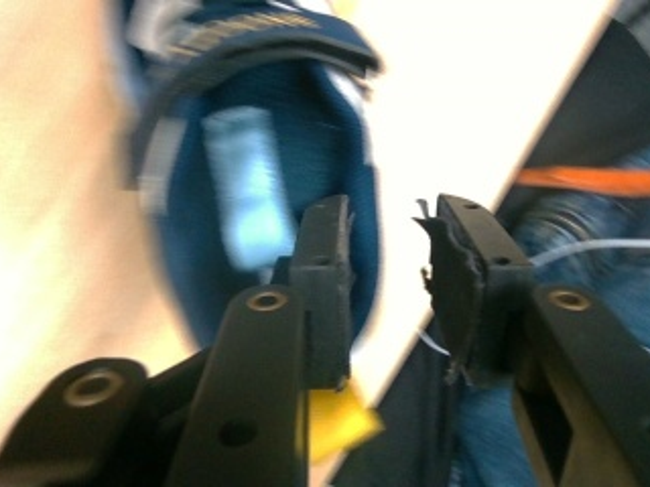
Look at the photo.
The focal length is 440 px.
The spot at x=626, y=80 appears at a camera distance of 31.4 cm.
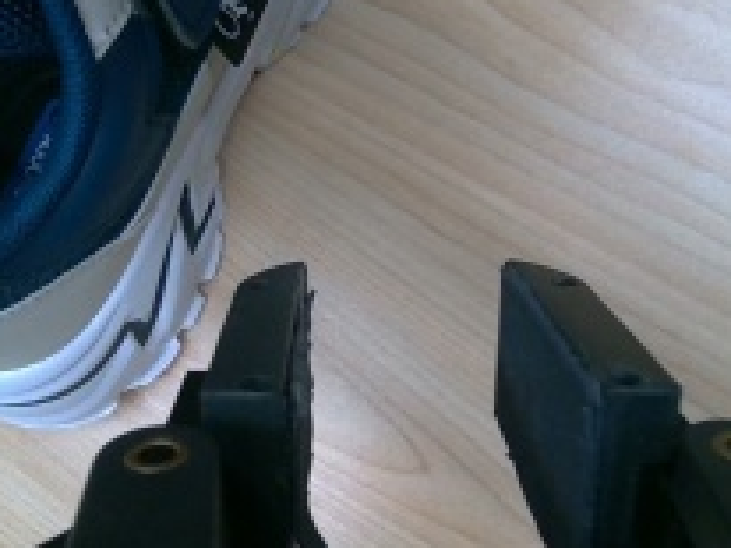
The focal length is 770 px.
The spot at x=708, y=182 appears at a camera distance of 19.5 cm.
